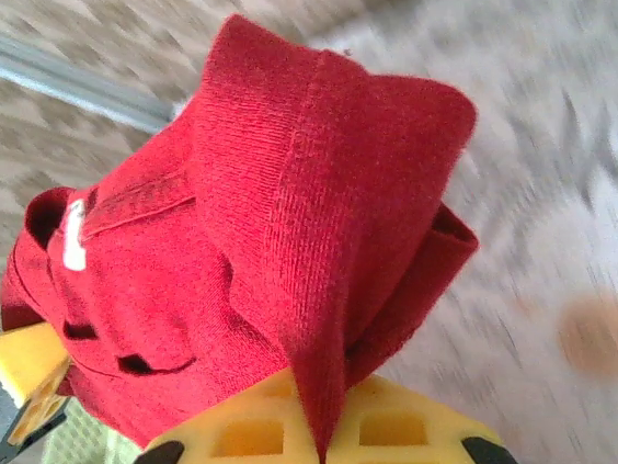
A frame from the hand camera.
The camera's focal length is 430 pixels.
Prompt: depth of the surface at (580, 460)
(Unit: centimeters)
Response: 22.3

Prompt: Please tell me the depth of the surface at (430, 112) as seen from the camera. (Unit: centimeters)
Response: 6.7

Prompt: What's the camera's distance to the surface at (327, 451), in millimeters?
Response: 64

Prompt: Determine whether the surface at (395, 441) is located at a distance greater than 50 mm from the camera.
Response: yep

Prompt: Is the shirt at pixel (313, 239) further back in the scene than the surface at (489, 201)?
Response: nope

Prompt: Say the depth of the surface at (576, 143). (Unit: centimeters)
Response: 25.5

